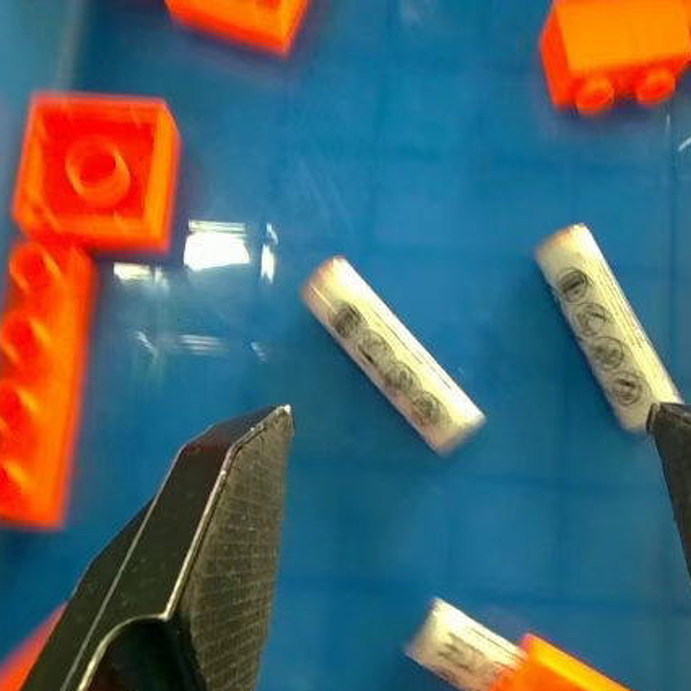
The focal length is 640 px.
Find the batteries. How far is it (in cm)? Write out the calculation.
Position in the image: (395, 376)
Endpoints: (316, 272), (465, 440)
Size in the image = √((465 - 316)² + (440 - 272)²) = 225 px
Actual size ≈ 5.1 cm
Distance = focal length · actual size / size in the image = 640 · 5.1 / 225 = 14.5 cm
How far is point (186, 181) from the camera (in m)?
0.162
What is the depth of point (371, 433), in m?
0.152
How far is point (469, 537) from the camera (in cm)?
14.8
